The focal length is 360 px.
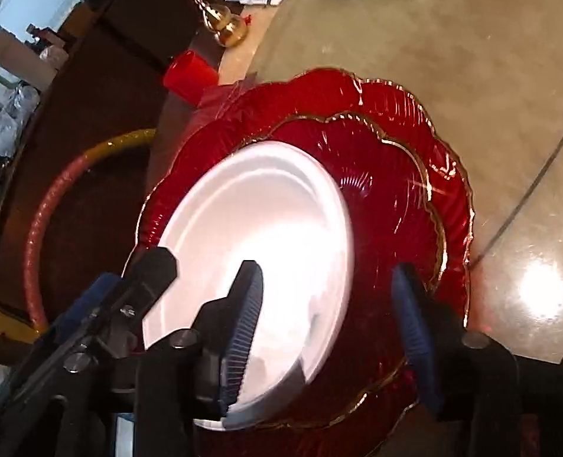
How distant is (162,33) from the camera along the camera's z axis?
1.106 meters

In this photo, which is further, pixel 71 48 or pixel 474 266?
pixel 71 48

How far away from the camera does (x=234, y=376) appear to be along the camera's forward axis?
8.3 cm

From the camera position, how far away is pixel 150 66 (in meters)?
1.075

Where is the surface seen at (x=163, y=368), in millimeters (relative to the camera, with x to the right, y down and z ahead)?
(-26, 31, 73)

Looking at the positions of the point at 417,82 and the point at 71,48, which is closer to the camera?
the point at 417,82

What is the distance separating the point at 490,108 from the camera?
18.4 centimetres

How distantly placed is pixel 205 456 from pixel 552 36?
0.310 meters

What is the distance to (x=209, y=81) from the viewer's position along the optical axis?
0.379 meters

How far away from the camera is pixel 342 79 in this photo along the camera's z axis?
0.158 metres

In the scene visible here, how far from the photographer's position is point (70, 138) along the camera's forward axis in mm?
882

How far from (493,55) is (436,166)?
14.1cm

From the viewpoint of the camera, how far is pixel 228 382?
7.6cm

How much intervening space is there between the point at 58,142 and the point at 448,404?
3.495 feet

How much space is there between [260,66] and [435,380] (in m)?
0.338

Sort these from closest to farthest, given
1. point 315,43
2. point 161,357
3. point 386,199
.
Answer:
point 161,357 < point 386,199 < point 315,43

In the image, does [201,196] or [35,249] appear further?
[35,249]

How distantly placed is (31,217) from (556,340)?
1042mm

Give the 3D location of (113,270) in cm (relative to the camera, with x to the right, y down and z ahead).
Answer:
(-47.7, 12.8, 95.3)

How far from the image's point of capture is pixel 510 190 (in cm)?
16.5

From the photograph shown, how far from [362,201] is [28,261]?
92.1cm

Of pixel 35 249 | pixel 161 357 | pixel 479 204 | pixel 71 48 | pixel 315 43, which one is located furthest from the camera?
pixel 71 48

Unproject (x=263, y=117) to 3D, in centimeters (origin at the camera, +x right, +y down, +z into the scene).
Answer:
(-1.1, -6.2, 20.0)
